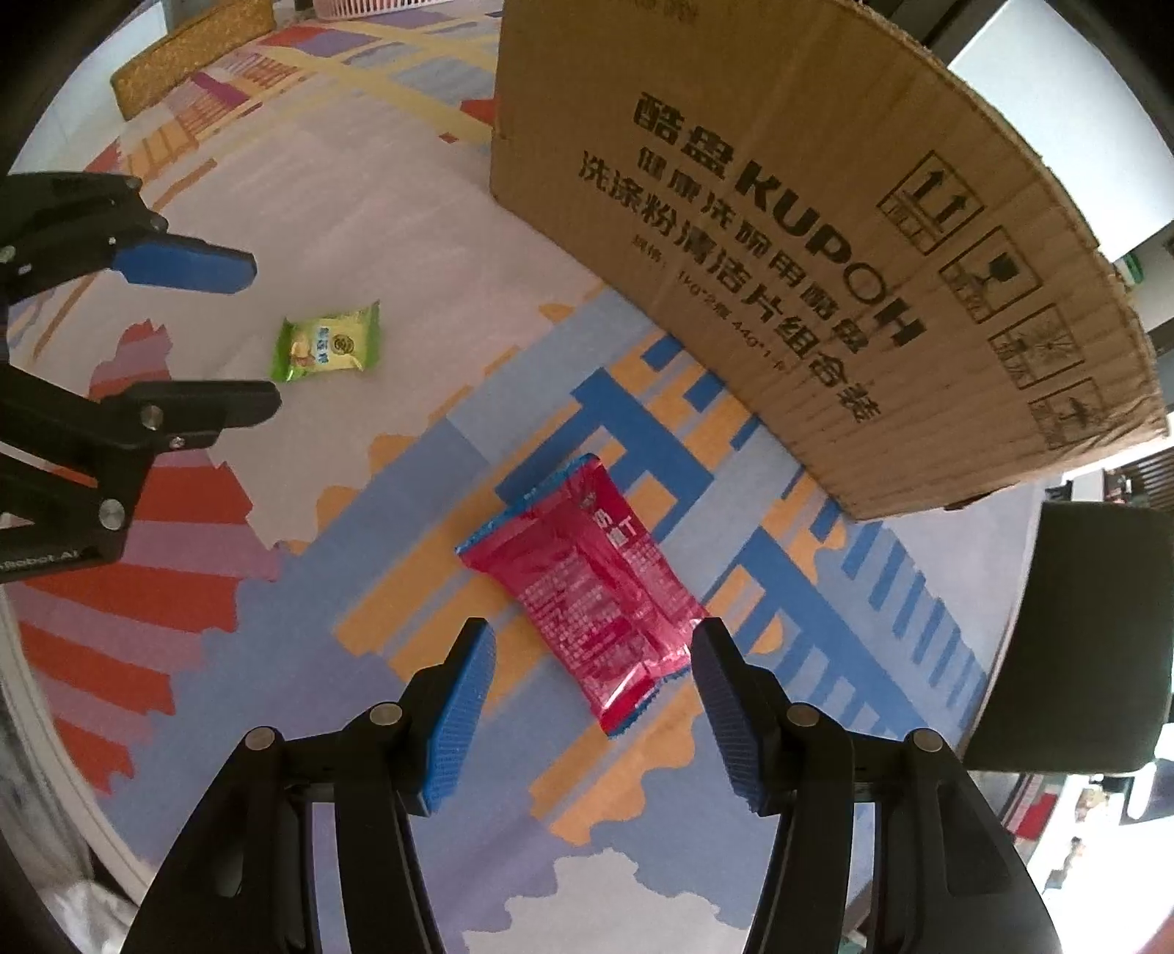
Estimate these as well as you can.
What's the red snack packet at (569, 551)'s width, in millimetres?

46

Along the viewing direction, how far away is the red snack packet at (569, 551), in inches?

5.3

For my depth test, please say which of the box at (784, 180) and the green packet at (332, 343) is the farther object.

green packet

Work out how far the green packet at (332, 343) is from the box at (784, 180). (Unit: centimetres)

15.3

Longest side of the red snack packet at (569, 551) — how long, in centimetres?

7.5

